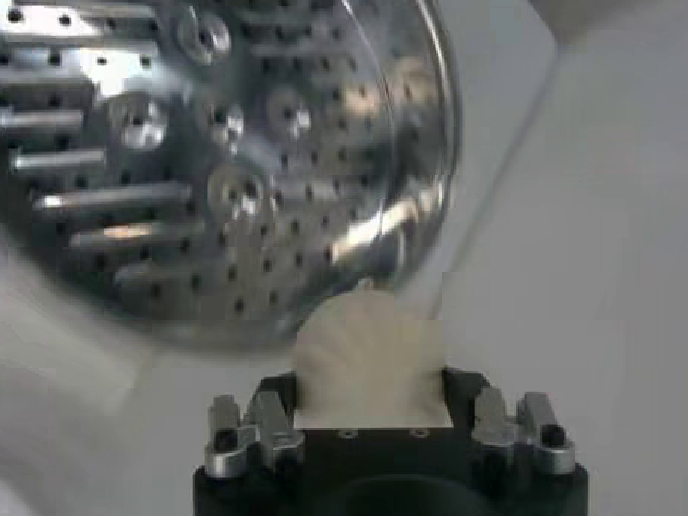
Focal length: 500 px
Query: Where along the depth axis is the spot at pixel x=221, y=379, counting from the camera?
Options: 18.4 in | 85.1 in | 182.7 in | 39.6 in
Result: 18.4 in
Query: Where along the depth axis is the steamer tray @ x=172, y=150, counting from the camera?
Options: 19.3 in | 12.4 in
Result: 12.4 in
Query: Where along the depth axis is the spot at pixel x=362, y=130, counting from the camera?
Options: 60.1 in | 120.1 in | 15.1 in | 30.1 in
Result: 15.1 in
Query: Where along the depth axis is the spot at pixel x=116, y=338, counting from the camera?
Options: 4.8 in | 9.7 in
Result: 9.7 in
Query: Where along the depth axis is the spot at pixel x=26, y=107, counting from the camera?
Options: 21.9 in | 2.6 in | 5.3 in | 10.8 in
Result: 10.8 in
